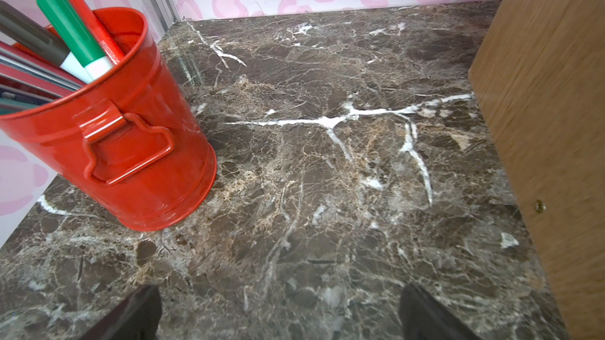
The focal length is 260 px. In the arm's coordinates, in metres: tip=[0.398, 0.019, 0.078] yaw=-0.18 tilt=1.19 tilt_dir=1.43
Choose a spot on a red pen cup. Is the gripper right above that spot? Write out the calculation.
Red pen cup: pixel (118, 136)
Going straight down, the gripper lands at: (291, 330)
Error right in the picture ≈ -0.079 m
Error up in the picture ≈ 0.067 m
Picture right, in the arm's axes = (cos(yaw), sin(yaw)) = (cos(-0.18), sin(-0.18)) = (0.984, -0.179)
Picture up, in the arm's axes = (-sin(yaw), cos(yaw)) = (0.179, 0.984)
Move = error right · picture right + error up · picture up = -0.079 · (0.984, -0.179) + 0.067 · (0.179, 0.984) = (-0.066, 0.080) m
New position = tip + move = (0.398, 0.019) + (-0.066, 0.080) = (0.332, 0.099) m
Distance to move = √((-0.066)² + 0.080²) = 0.104 m
Lined up (within 0.02 m)? 0.104 ≥ 0.02, so no
